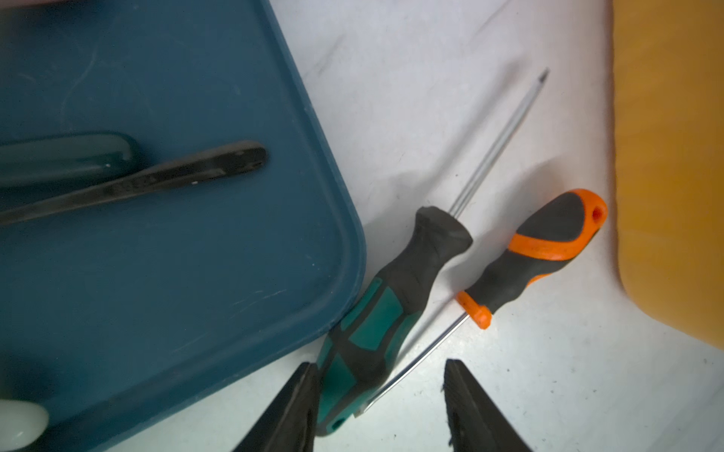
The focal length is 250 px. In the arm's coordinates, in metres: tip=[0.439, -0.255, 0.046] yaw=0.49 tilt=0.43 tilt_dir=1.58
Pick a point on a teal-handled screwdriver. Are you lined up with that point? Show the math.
Teal-handled screwdriver: pixel (363, 342)
Going straight down, the gripper lands at: (374, 370)
Error right in the picture ≈ -0.005 m
Error up in the picture ≈ 0.010 m
Picture right, in the arm's axes = (cos(yaw), sin(yaw)) = (cos(0.49), sin(0.49)) = (0.882, 0.471)
Picture up, in the arm's axes = (-sin(yaw), cos(yaw)) = (-0.471, 0.882)
Move = error right × picture right + error up × picture up = -0.005 × (0.882, 0.471) + 0.010 × (-0.471, 0.882) = (-0.009, 0.006) m
Target = tip + move = (0.439, -0.255) + (-0.009, 0.006) = (0.430, -0.249) m
Distance to move = √((-0.009)² + 0.006²) = 0.011 m
Lined up (within 0.02 m)? 0.011 < 0.02, so yes
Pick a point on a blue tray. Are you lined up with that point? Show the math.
Blue tray: pixel (159, 292)
Going straight down, the gripper lands at: (374, 370)
Error right in the picture ≈ -0.083 m
Error up in the picture ≈ 0.025 m
Picture right, in the arm's axes = (cos(yaw), sin(yaw)) = (cos(0.49), sin(0.49)) = (0.882, 0.471)
Picture up, in the arm's axes = (-sin(yaw), cos(yaw)) = (-0.471, 0.882)
Move = error right × picture right + error up × picture up = -0.083 × (0.882, 0.471) + 0.025 × (-0.471, 0.882) = (-0.085, -0.017) m
Target = tip + move = (0.439, -0.255) + (-0.085, -0.017) = (0.354, -0.272) m
Distance to move = √((-0.085)² + (-0.017)²) = 0.087 m
Lined up (within 0.02 m)? 0.087 ≥ 0.02, so no
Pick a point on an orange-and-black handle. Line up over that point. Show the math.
Orange-and-black handle: pixel (559, 229)
Going straight down, the gripper lands at: (374, 370)
Error right in the picture ≈ 0.084 m
Error up in the picture ≈ 0.047 m
Picture right, in the arm's axes = (cos(yaw), sin(yaw)) = (cos(0.49), sin(0.49)) = (0.882, 0.471)
Picture up, in the arm's axes = (-sin(yaw), cos(yaw)) = (-0.471, 0.882)
Move = error right × picture right + error up × picture up = 0.084 × (0.882, 0.471) + 0.047 × (-0.471, 0.882) = (0.052, 0.081) m
Target = tip + move = (0.439, -0.255) + (0.052, 0.081) = (0.491, -0.174) m
Distance to move = √(0.052² + 0.081²) = 0.096 m
Lined up before moving (within 0.02 m)? 0.096 ≥ 0.02, so no
